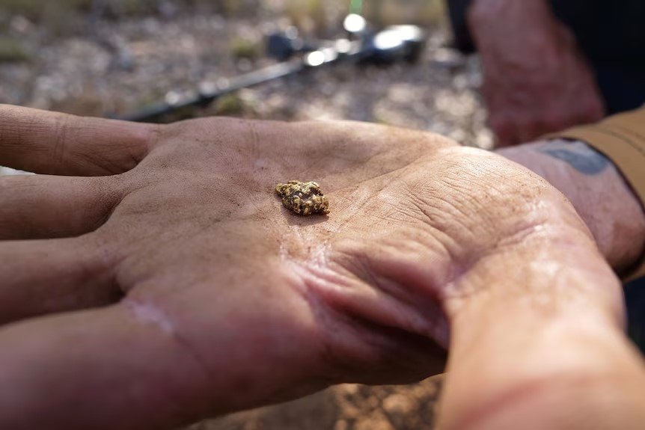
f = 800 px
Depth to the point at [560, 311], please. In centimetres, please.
61.8cm
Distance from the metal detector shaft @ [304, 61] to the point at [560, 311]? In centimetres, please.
127.5cm
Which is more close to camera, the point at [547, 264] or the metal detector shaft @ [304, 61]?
the point at [547, 264]
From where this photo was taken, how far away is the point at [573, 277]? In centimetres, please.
64.1cm
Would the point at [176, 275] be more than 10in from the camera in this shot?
yep
